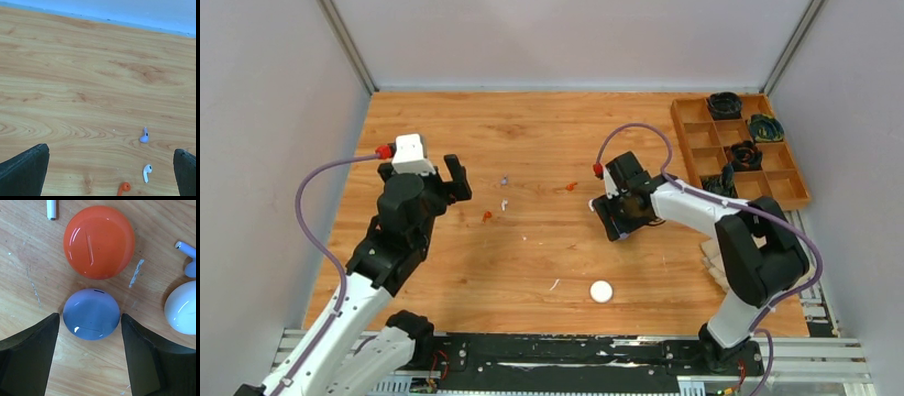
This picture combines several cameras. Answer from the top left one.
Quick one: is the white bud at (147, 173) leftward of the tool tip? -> nope
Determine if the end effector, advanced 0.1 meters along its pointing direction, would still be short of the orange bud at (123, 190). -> nope
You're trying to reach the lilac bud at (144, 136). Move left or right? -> right
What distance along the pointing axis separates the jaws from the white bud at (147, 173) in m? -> 0.108 meters
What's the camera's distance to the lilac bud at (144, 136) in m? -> 0.425 meters
